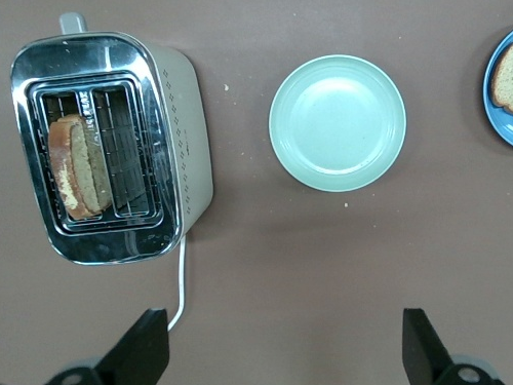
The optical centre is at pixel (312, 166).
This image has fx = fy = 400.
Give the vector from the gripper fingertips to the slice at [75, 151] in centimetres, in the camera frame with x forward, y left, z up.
(21.6, 21.8, 7.7)
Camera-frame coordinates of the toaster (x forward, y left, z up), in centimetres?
(40.5, 18.4, 8.1)
